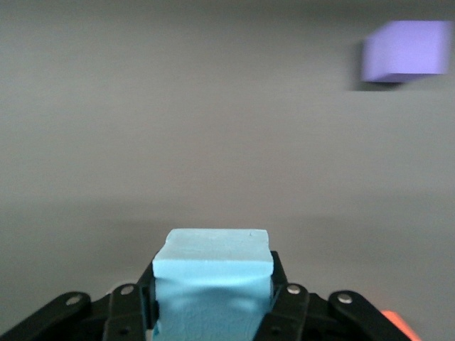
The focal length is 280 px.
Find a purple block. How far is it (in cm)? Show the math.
Pixel: (407, 51)
Edges: (407, 20), (407, 81)
Span in the image = 81 − 20 = 61 px
Real span ≈ 7.1 cm
Depth = focal length × real span / span in the image = 280 × 7.1 / 61 = 32.6 cm
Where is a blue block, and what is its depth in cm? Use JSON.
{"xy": [212, 273], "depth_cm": 13.7}
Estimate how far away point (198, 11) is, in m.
0.368
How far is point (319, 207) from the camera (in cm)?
40.7
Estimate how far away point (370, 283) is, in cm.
42.5
